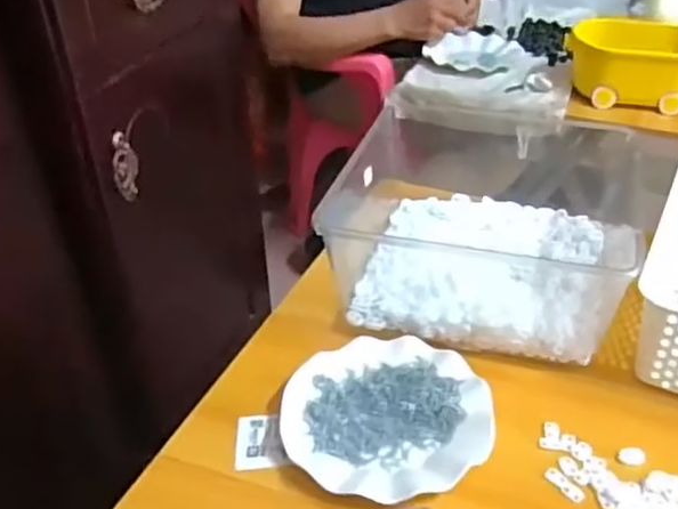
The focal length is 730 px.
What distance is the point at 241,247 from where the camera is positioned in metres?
1.23

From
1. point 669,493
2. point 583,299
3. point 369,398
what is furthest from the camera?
point 583,299

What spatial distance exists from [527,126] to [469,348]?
616mm

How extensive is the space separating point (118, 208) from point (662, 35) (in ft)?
2.91

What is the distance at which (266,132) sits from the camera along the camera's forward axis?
71.82 inches

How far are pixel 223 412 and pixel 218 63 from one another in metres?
0.56

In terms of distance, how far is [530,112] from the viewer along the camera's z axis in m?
1.19

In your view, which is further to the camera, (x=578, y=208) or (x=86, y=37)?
(x=578, y=208)

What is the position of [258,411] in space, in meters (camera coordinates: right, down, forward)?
(-0.074, 0.147, 0.691)

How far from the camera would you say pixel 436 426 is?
64.1cm

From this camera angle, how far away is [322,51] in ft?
4.55

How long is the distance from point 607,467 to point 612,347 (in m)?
0.15

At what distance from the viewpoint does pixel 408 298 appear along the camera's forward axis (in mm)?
766

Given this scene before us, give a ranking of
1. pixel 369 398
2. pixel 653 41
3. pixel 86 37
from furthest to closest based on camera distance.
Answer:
pixel 653 41 → pixel 86 37 → pixel 369 398

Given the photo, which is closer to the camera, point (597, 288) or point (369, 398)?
point (369, 398)

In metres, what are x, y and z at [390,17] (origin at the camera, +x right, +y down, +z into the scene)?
(0.097, -0.432, 1.336)

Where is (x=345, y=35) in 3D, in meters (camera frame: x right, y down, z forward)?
(0.014, -0.404, 1.363)

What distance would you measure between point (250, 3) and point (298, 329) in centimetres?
83.4

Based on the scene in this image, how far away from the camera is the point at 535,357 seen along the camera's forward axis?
71.0 centimetres

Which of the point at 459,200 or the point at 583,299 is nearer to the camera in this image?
the point at 583,299

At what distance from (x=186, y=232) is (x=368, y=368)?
1.551 feet

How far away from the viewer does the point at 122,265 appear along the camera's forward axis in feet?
3.20

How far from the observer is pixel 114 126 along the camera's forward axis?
901 mm
